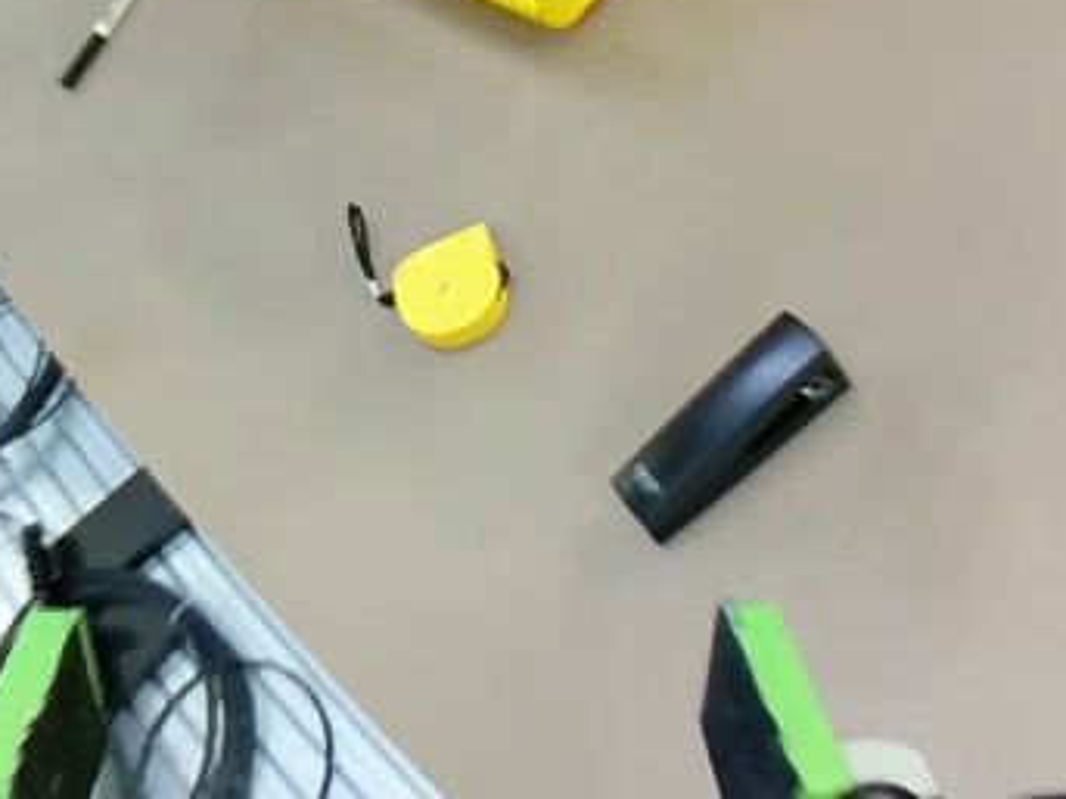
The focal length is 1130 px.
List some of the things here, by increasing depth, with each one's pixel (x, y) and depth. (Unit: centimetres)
- black stapler: [784, 377]; 46.7 cm
- yellow tape measure: [452, 290]; 59.2 cm

